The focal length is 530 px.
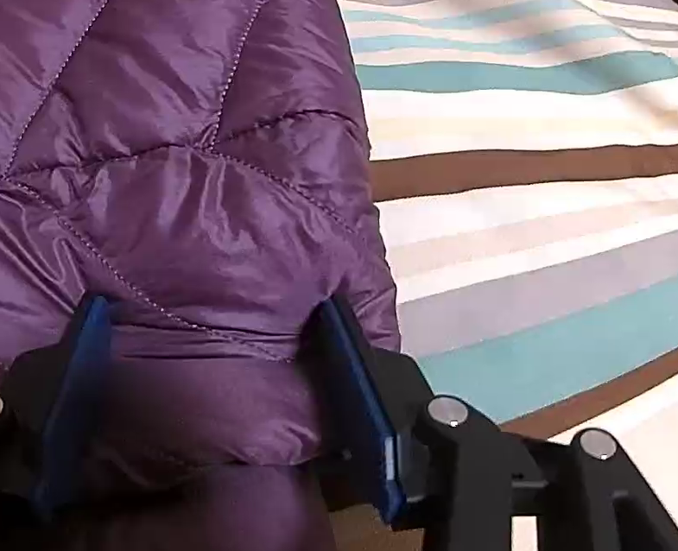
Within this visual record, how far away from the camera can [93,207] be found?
0.348 ft

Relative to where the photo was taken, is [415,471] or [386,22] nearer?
[415,471]

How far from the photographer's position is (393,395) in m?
0.09

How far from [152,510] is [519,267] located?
4.73 inches

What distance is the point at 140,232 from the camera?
105mm

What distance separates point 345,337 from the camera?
105 mm

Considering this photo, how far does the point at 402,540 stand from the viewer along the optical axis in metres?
0.11

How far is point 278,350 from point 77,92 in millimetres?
81

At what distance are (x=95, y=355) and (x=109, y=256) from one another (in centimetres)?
2.2

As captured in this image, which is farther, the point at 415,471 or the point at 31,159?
the point at 31,159

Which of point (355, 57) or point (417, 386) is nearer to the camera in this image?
point (417, 386)

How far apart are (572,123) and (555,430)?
5.29 inches

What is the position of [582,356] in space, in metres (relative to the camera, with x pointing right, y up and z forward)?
(0.073, -0.026, 0.145)

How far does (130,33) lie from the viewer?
124mm

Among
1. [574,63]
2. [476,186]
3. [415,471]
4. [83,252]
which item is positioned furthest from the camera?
[574,63]

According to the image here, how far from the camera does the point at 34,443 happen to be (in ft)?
0.22

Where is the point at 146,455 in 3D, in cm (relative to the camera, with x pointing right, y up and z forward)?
(-3.4, -3.6, 9.3)

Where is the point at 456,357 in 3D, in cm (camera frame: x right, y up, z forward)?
(3.1, -2.2, 13.6)

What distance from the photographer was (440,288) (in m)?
0.15

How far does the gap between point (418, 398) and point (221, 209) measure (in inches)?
2.20

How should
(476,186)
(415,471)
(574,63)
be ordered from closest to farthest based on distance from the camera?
1. (415,471)
2. (476,186)
3. (574,63)

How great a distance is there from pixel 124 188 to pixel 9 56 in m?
0.06

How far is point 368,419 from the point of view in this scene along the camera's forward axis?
0.09 meters
